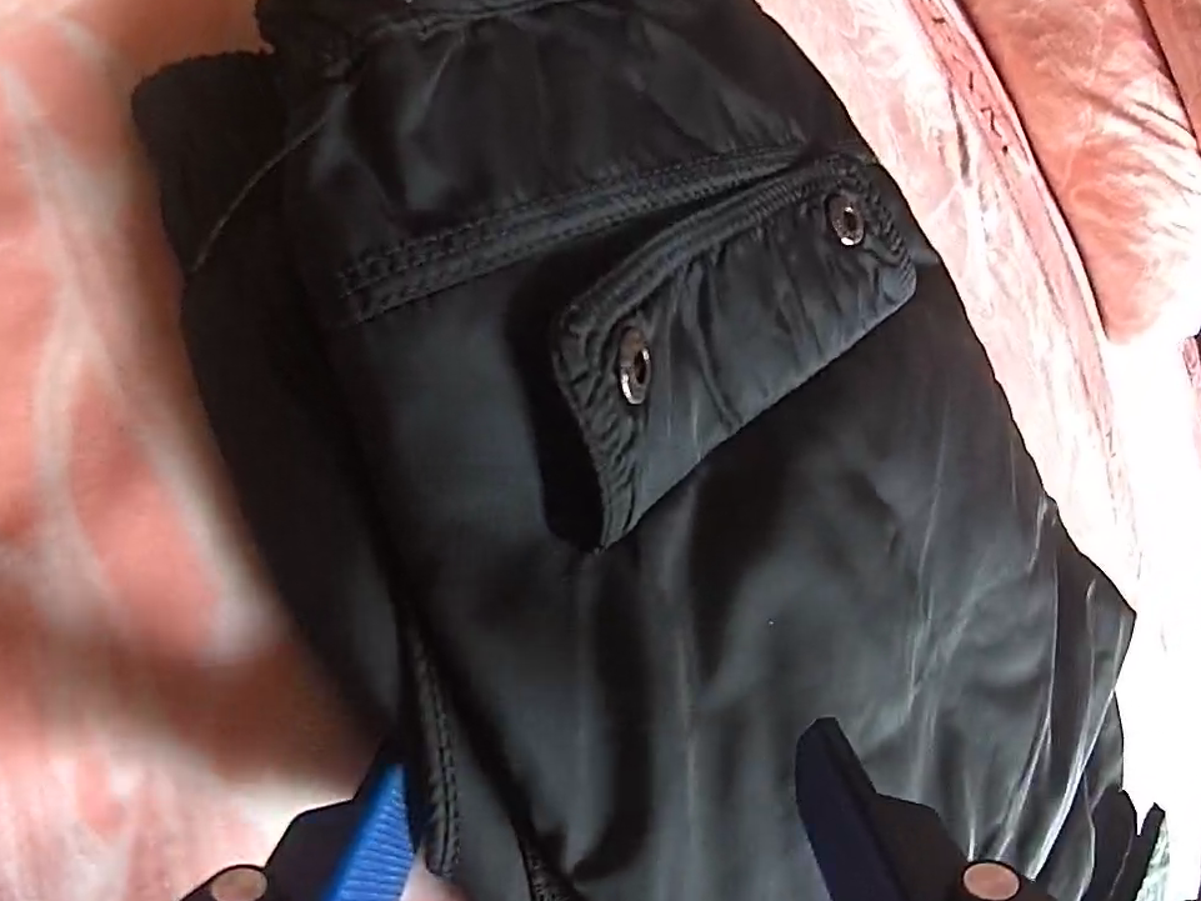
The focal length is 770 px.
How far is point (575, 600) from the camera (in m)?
0.119
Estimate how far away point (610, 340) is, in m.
0.115
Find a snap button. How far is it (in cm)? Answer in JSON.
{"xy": [632, 351], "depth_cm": 11.9}
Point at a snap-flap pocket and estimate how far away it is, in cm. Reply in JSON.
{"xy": [765, 284], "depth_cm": 14.5}
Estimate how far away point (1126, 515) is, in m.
0.518
